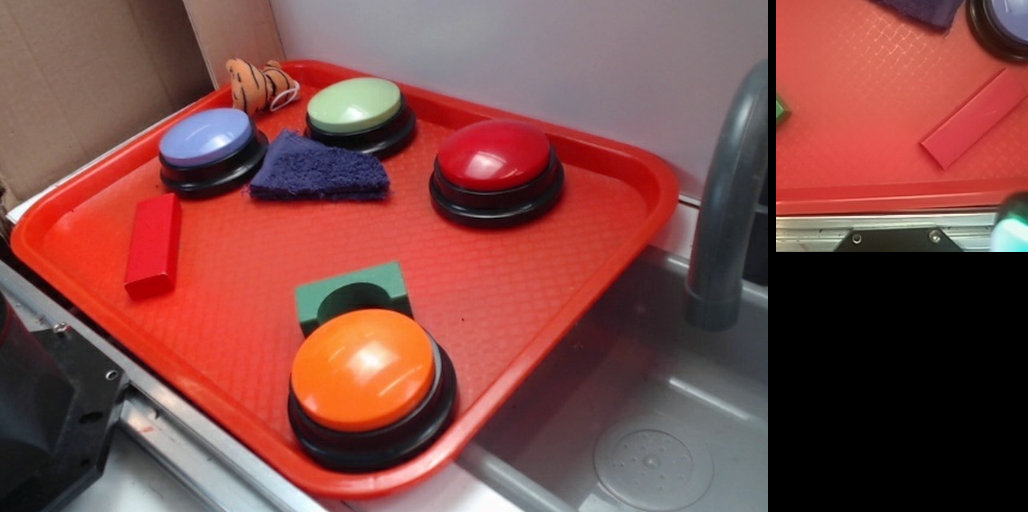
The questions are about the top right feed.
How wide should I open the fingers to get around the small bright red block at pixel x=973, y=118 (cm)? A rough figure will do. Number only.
3
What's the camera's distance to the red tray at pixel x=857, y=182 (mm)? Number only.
298
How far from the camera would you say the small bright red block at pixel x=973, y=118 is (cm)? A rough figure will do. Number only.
29
